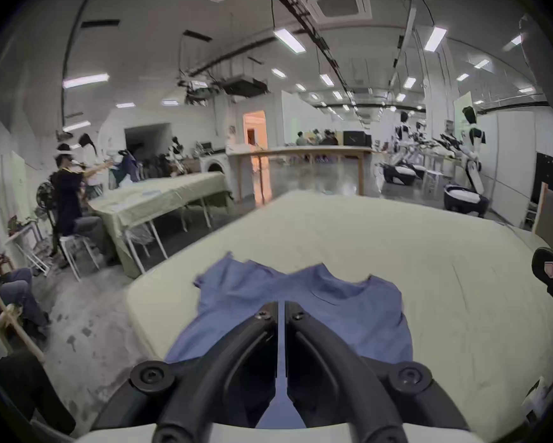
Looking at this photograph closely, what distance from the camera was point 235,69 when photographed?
218.58 inches

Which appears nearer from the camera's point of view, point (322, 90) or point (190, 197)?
point (190, 197)

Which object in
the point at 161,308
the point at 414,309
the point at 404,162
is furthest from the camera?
the point at 404,162

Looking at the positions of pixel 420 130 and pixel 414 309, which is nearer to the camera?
pixel 414 309

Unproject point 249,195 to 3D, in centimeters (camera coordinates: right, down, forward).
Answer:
(-44.6, -43.3, 292.7)

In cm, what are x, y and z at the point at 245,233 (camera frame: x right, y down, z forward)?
(-12.5, 4.8, 70.9)

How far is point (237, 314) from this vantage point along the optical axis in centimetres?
32.6

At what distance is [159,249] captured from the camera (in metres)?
1.44

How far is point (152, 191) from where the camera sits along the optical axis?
1.28 meters

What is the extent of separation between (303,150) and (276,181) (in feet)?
7.98

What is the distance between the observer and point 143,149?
17.214ft

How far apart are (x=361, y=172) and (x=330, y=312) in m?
1.69

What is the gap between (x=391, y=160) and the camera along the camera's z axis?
10.189 ft

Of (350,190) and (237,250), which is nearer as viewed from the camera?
(237,250)

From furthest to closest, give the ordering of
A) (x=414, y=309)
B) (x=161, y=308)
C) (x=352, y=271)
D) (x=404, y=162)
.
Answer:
1. (x=404, y=162)
2. (x=352, y=271)
3. (x=161, y=308)
4. (x=414, y=309)

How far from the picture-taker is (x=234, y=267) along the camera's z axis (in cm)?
46.3

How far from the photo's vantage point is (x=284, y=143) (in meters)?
6.54

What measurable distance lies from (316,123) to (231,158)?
6186mm

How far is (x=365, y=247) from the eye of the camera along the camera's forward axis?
53.2cm

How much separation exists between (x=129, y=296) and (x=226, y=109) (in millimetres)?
7961

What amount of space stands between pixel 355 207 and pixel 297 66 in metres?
7.57

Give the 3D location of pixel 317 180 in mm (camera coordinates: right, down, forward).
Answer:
(954, -979, 4100)

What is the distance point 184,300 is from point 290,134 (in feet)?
23.73
